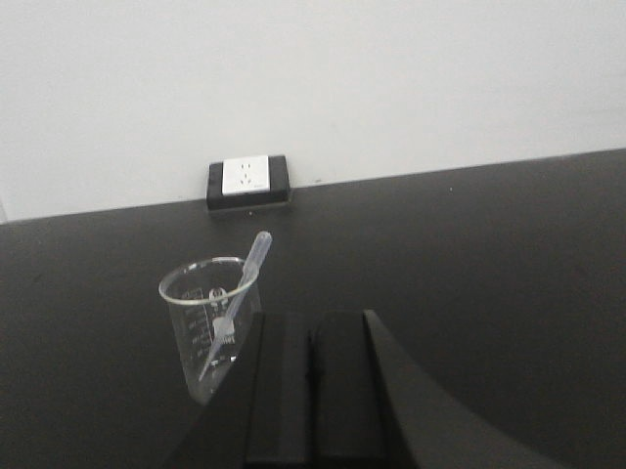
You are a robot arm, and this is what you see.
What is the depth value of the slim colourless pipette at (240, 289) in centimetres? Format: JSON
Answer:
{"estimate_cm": 34.9}
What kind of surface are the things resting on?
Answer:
A dark, flat tabletop
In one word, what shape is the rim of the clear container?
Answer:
Round
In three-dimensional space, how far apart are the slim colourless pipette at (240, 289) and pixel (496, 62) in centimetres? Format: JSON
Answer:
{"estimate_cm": 71.2}
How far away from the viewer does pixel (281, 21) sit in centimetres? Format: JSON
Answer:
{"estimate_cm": 83.1}
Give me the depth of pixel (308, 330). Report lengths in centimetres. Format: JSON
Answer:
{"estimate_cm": 10.7}
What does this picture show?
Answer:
A clear measuring cup with a slim translucent tube leaning in it stands on a dark surface, with a power socket behind it and dark gripper fingers in the foreground.
